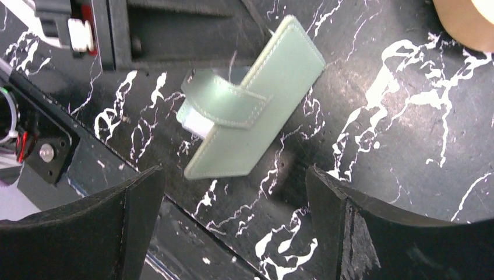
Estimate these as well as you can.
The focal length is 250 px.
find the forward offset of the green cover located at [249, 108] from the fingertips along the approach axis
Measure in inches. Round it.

1 inch

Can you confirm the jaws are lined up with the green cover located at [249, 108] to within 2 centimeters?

no

